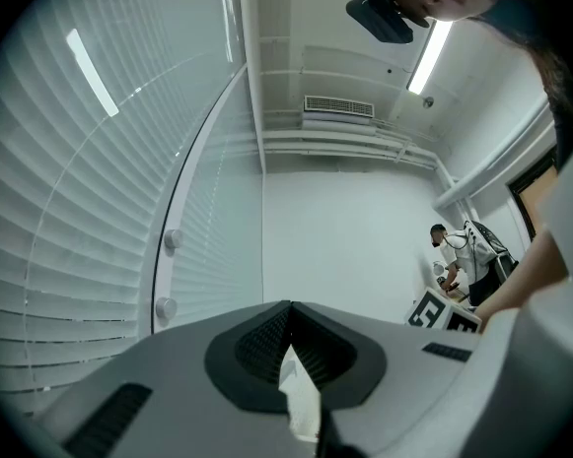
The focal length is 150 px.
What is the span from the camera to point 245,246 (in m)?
0.814

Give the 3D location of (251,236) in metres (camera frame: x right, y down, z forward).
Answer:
(-0.240, 0.055, 1.020)

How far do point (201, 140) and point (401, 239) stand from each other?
2.277 metres

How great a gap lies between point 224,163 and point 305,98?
1.590 metres

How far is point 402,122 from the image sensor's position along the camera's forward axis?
1.856 meters

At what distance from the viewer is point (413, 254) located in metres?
1.607

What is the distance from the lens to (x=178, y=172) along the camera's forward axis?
0.792ft

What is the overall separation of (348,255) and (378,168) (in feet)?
6.380

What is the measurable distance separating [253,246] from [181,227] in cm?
82.8

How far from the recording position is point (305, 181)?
2084 millimetres

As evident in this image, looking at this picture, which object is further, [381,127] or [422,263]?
[381,127]

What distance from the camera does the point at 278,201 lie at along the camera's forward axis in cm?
184.6

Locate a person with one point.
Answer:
[463,262]

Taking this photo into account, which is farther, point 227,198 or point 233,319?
point 227,198

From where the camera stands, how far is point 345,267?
148.4 centimetres

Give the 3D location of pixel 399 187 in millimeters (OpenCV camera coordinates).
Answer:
(1996, -744, 2194)

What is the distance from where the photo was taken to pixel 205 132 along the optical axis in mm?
314

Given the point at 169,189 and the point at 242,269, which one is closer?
the point at 169,189
